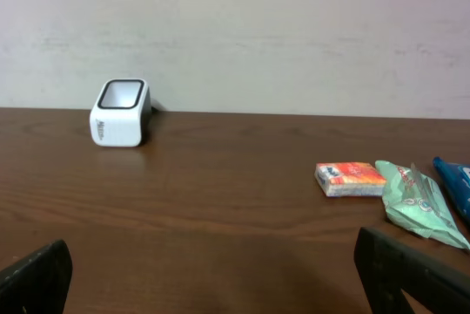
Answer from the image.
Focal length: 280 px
From the end effector fingertips to the Oreo pack it is 406mm.
Depth-wise, along the approach, the mint-green packet lies in front of the fingers by 174mm.
The left-right offset of the mint-green packet with respect to the end effector is 237mm to the right.
